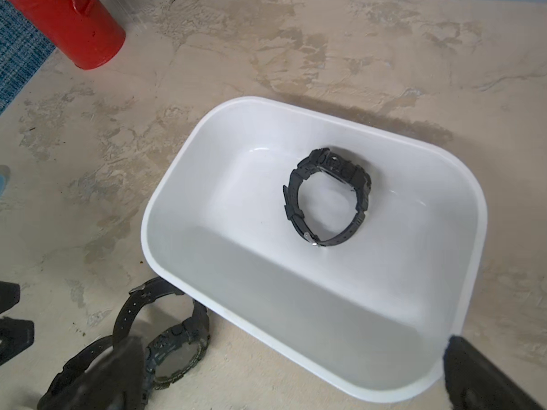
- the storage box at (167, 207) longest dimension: 25 centimetres.
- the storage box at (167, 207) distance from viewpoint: 28 centimetres.
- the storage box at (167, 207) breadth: 17 centimetres.
